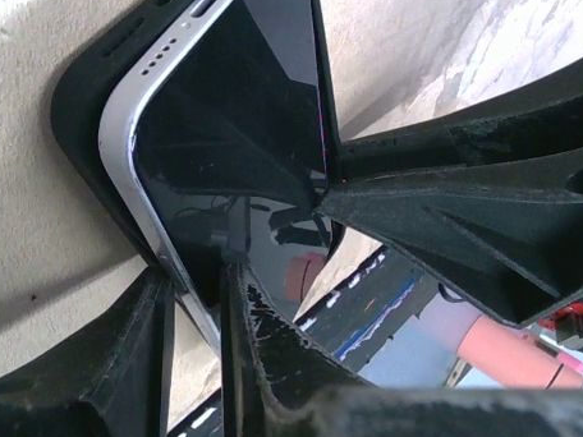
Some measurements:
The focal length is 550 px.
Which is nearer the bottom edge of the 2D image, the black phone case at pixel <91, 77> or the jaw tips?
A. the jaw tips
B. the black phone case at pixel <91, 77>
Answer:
A
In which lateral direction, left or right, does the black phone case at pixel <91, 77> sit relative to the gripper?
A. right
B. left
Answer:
B
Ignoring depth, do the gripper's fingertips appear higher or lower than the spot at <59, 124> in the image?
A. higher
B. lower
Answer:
B
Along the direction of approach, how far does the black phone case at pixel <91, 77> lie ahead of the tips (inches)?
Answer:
0.2 in
